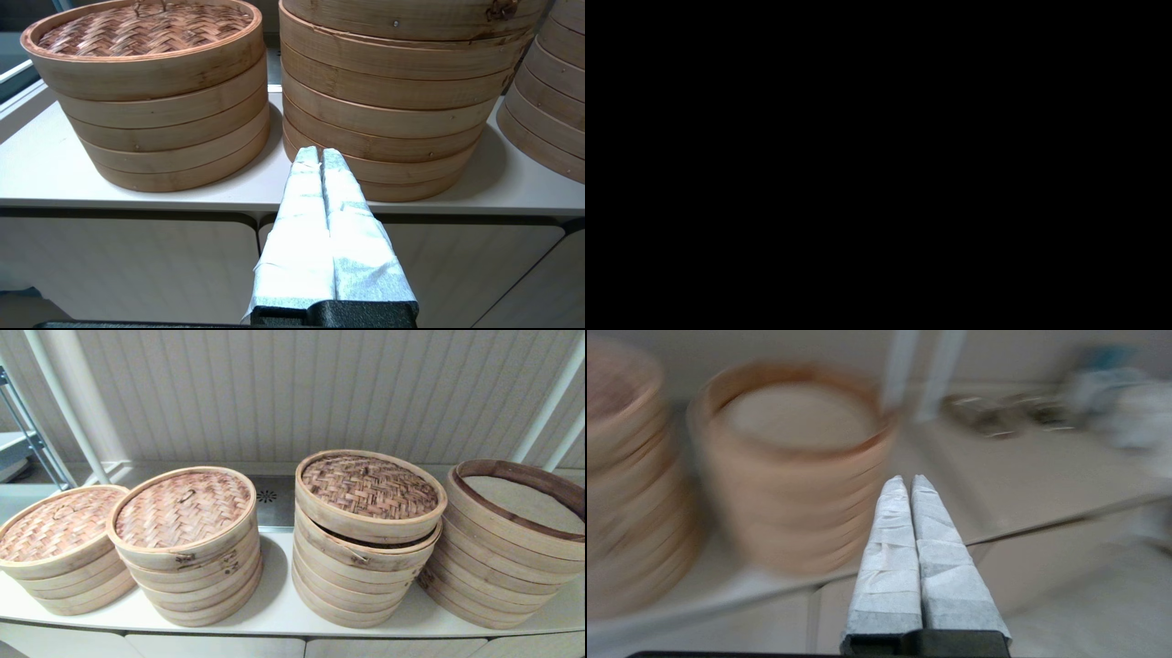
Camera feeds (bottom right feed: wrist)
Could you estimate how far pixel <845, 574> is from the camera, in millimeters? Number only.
498
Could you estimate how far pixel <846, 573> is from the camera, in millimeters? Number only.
496
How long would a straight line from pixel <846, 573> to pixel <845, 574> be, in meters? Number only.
0.005
